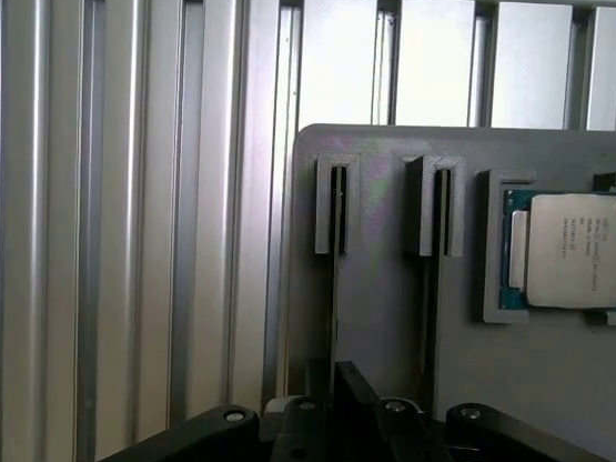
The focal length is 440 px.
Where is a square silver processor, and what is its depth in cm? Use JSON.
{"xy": [578, 231], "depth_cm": 16.0}
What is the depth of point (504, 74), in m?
0.177
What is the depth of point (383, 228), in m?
0.173
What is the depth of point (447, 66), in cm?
17.8
